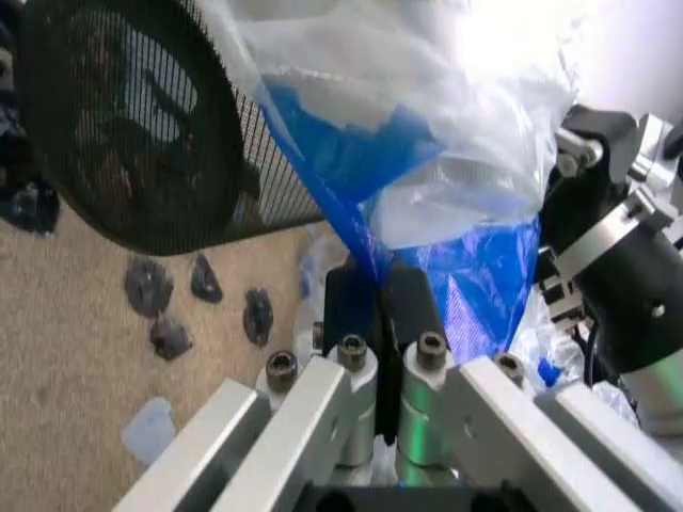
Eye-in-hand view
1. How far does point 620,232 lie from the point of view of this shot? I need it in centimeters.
Relative to the camera, point 620,232 sits at a depth of 20.1 cm.
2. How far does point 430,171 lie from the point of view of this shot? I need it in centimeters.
Relative to the camera, point 430,171 sits at a depth of 11.3 cm.
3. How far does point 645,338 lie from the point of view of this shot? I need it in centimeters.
Relative to the camera, point 645,338 sits at a depth of 19.6 cm.
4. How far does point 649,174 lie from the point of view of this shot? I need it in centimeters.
Relative to the camera, point 649,174 sits at a depth of 22.3 cm.
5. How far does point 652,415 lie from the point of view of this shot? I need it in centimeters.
Relative to the camera, point 652,415 sits at a depth of 20.5 cm.
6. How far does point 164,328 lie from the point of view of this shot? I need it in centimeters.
Relative to the camera, point 164,328 sits at a depth of 43.2 cm.
